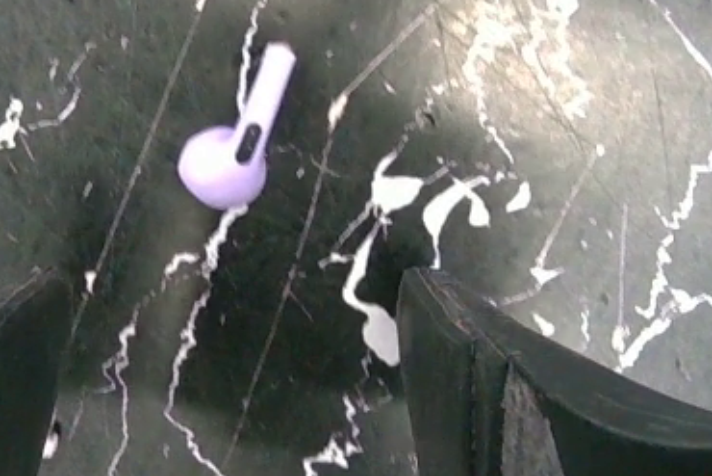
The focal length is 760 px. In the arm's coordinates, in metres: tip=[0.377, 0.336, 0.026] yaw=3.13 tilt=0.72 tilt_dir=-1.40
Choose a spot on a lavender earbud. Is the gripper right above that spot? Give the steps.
Lavender earbud: pixel (224, 158)
Going straight down, the gripper lands at: (240, 271)
Error right in the image ≈ 0.000 m
Error up in the image ≈ 0.024 m
Image right, in the arm's axes = (cos(yaw), sin(yaw)) = (cos(3.13), sin(3.13)) = (-1.000, 0.012)
Image up, in the arm's axes = (-sin(yaw), cos(yaw)) = (-0.012, -1.000)
Move = error right × image right + error up × image up = 0.000 × (-1.000, 0.012) + 0.024 × (-0.012, -1.000) = (0.000, -0.024) m
Target = tip + move = (0.377, 0.336) + (0.000, -0.024) = (0.377, 0.312) m
Distance to move = √(0.000² + (-0.024)²) = 0.024 m
Lined up (within 0.02 m)? 0.024 ≥ 0.02, so no
